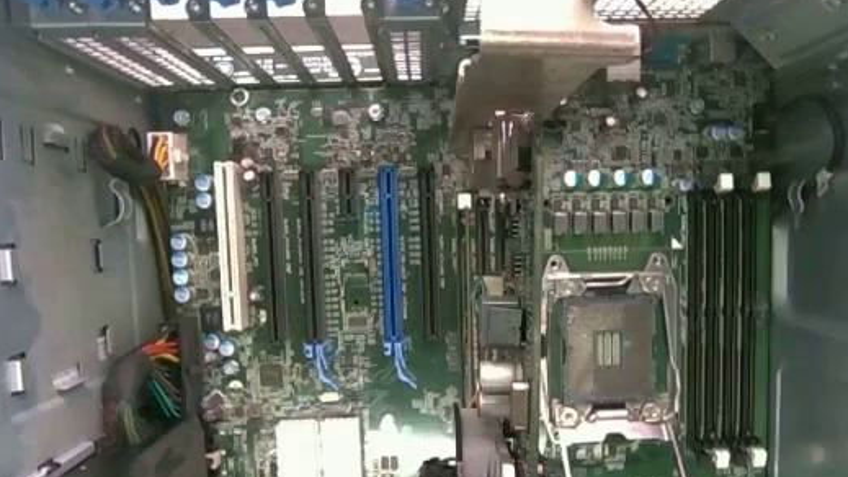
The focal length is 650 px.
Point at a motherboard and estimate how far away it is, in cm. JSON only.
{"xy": [374, 294], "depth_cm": 34.2}
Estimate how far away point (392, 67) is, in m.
0.296
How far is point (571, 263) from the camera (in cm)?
34.5
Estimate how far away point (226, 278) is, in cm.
32.6
